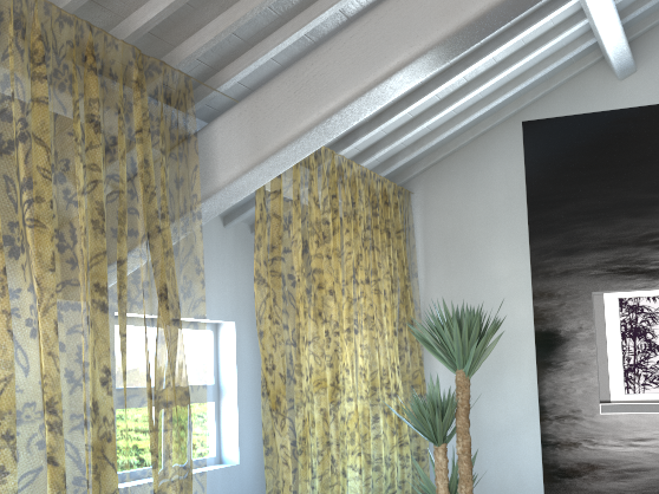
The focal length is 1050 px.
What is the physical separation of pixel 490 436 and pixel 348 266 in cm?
1219

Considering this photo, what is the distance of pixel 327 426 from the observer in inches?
681

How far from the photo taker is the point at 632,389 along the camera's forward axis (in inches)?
218

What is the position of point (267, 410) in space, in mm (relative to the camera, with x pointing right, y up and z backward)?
(-810, -2131, -13583)

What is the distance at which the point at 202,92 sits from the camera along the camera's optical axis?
5.06 m

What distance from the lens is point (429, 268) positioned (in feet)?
25.5

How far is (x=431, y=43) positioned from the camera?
14.7ft

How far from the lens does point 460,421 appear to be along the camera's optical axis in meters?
4.58

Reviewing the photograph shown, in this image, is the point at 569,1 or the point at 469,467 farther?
the point at 569,1

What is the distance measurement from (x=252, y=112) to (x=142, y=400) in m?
4.89

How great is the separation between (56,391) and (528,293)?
5.68 meters

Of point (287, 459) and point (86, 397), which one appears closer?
point (86, 397)

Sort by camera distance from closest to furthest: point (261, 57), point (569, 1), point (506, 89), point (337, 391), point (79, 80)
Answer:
1. point (261, 57)
2. point (569, 1)
3. point (506, 89)
4. point (79, 80)
5. point (337, 391)

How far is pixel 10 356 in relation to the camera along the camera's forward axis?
11665 mm

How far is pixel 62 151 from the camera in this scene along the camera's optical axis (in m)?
8.66

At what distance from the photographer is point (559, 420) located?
18.7 feet

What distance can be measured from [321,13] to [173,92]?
3.93 metres

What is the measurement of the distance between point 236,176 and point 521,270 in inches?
131

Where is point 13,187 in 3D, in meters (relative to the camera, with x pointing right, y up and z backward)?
(-2.56, 0.48, -8.32)

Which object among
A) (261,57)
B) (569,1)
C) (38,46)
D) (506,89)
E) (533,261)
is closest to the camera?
(261,57)

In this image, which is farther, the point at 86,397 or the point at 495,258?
the point at 86,397

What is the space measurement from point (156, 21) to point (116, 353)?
5.15m

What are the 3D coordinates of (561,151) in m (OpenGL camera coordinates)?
(1.26, 0.52, -5.85)
